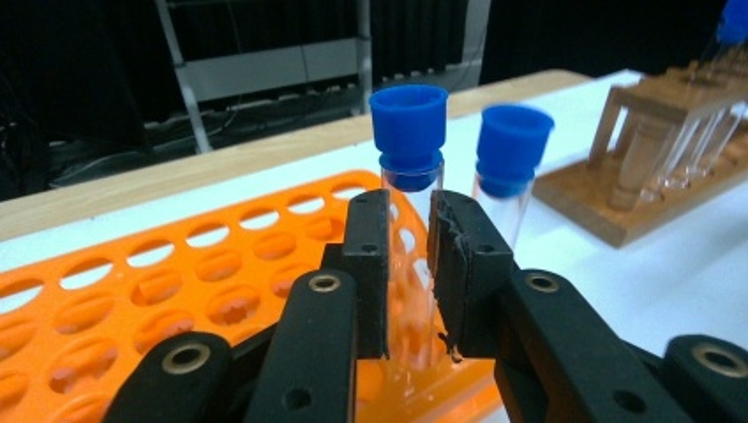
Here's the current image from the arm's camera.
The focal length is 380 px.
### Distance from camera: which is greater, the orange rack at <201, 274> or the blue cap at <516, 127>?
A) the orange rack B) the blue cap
A)

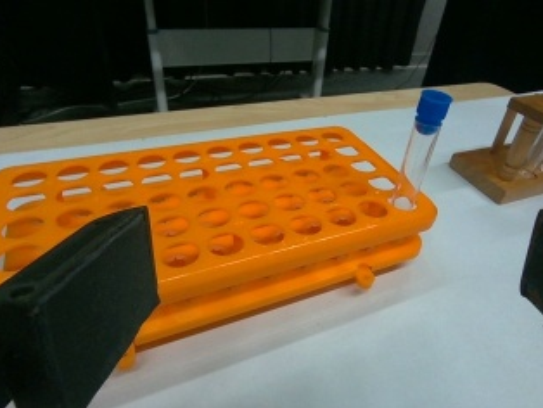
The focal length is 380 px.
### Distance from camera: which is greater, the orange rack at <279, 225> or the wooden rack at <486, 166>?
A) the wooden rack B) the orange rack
A)

